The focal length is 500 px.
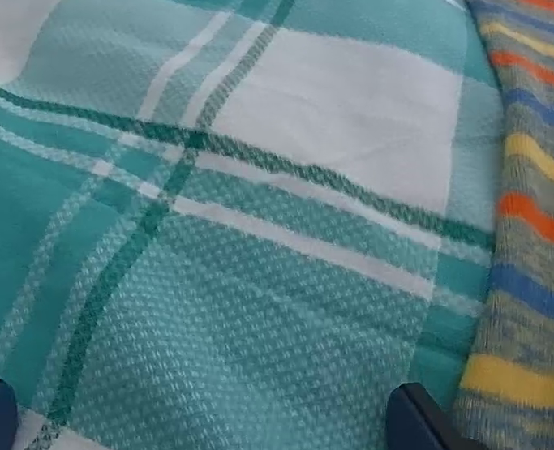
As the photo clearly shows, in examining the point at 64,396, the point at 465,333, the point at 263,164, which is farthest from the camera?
the point at 263,164

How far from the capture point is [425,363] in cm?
11.7

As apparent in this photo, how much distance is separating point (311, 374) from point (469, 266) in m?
0.06

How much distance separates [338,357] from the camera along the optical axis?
11.6 centimetres

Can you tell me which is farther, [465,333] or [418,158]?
[418,158]

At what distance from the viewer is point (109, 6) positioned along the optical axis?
20.0 cm

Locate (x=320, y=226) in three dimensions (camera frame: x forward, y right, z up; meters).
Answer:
(0.138, 0.012, 0.000)

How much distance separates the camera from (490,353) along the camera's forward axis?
0.12 meters

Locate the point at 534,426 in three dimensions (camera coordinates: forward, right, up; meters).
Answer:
(0.109, 0.068, -0.050)

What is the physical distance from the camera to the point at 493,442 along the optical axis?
106 millimetres

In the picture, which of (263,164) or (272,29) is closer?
(263,164)

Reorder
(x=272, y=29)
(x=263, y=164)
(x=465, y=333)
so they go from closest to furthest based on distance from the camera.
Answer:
1. (x=465, y=333)
2. (x=263, y=164)
3. (x=272, y=29)

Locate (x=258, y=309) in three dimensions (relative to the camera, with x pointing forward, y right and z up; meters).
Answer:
(0.122, -0.004, -0.021)

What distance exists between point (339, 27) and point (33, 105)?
0.12 metres

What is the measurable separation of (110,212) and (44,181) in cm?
2.6

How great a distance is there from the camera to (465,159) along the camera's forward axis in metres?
0.16

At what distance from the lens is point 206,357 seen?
0.366 ft

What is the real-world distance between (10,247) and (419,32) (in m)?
0.18

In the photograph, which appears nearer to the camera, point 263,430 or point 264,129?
point 263,430

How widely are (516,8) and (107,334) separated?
24.0 cm

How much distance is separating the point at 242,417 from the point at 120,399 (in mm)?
27

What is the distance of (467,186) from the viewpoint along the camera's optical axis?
0.15m

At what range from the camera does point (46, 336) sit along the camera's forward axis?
0.354 ft
